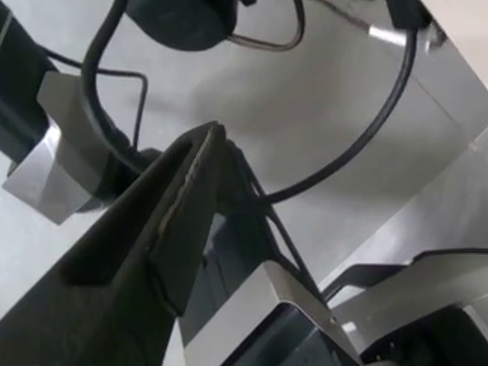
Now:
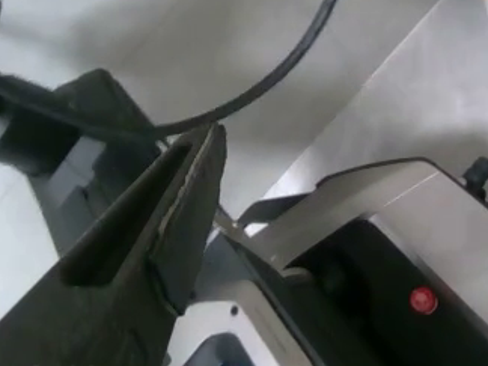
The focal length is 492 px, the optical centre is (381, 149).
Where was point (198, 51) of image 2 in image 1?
[307, 116]
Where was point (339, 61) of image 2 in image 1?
[446, 123]
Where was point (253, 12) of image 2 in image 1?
[363, 81]
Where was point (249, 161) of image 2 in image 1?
[347, 211]
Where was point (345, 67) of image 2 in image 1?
[452, 128]
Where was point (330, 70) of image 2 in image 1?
[436, 131]
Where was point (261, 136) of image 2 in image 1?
[361, 190]
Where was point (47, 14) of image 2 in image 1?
[178, 86]
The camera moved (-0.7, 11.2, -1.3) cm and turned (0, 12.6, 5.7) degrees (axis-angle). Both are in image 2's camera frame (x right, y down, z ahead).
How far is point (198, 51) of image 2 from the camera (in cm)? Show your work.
Same point in image 1: (307, 116)
Lens distortion: small
Corrected for the turn = (307, 116) rotated by (0, -12.6, -5.7) degrees = (188, 128)
Shift in y = 128 - 51 = 77 px
Pixels from centre = 128 - 149 = -21 px
Depth = (focal length · move down - pixels from centre · move ahead) / shift = (492 · 11.2 - (-21) · (-1.3)) / 77 = (5510.4 - 27.3) / 77 = 5483.1 / 77 = 71.2 cm
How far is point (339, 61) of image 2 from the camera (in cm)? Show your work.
Same point in image 1: (446, 123)
Lens distortion: small
Corrected for the turn = (446, 123) rotated by (0, -12.6, -5.7) degrees = (335, 122)
Shift in y = 122 - 61 = 61 px
Pixels from centre = 122 - 149 = -27 px
Depth = (focal length · move down - pixels from centre · move ahead) / shift = (492 · 11.2 - (-27) · (-1.3)) / 61 = (5510.4 - 35.1) / 61 = 5475.3 / 61 = 89.8 cm
